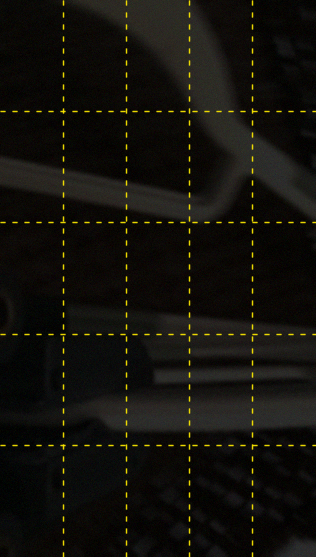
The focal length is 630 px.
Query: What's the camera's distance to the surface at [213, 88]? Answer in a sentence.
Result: The depth is 0.199 m.
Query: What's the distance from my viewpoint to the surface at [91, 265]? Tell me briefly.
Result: Roughly 0.249 m from the viewpoint.
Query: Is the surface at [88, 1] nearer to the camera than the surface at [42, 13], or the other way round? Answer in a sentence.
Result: The surface at [88, 1] is nearer.
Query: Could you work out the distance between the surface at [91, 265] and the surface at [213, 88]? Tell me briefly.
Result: roughly 0.085 m
